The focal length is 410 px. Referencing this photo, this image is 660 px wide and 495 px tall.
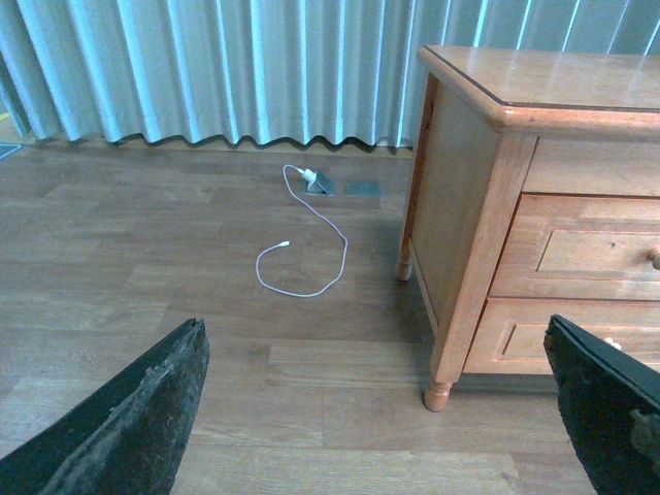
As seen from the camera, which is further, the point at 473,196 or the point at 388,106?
the point at 388,106

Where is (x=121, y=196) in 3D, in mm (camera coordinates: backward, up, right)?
(-1371, 192, -699)

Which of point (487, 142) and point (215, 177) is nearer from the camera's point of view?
point (487, 142)

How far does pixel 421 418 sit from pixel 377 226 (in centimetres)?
65.0

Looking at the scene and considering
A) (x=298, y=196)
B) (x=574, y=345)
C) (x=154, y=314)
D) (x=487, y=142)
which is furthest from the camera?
(x=298, y=196)

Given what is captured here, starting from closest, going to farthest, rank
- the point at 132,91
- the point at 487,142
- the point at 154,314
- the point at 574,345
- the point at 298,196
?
1. the point at 574,345
2. the point at 487,142
3. the point at 154,314
4. the point at 298,196
5. the point at 132,91

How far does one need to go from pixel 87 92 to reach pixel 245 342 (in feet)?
4.531

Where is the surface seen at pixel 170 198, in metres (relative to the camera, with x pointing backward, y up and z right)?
(-1.365, 0.183, -0.529)

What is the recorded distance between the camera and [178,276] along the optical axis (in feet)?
3.305

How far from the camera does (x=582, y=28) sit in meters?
1.485

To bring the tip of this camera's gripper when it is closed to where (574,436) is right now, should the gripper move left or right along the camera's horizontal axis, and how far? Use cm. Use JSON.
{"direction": "right", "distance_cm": 4.3}

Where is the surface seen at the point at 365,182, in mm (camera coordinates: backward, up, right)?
(-1512, 262, 131)

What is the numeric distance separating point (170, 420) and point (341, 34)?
5.323ft

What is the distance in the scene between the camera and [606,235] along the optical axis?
1.561 ft

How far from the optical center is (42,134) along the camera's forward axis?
5.683ft

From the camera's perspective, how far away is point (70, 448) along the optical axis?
62mm

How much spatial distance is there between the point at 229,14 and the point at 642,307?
4.891ft

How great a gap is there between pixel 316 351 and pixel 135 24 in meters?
1.370

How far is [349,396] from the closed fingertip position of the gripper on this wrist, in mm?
666

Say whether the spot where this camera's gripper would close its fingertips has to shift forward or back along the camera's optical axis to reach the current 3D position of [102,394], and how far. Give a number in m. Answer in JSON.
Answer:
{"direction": "back", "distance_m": 0.030}

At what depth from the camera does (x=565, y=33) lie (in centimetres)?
149.2

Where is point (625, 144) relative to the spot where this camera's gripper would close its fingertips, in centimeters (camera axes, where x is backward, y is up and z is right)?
(-31.0, 13.1, 29.0)

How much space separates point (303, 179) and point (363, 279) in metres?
0.629

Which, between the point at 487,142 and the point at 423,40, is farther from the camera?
the point at 423,40

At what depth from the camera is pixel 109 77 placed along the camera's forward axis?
157.3 centimetres

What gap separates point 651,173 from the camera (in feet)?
1.416

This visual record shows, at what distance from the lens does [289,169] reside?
1.596m
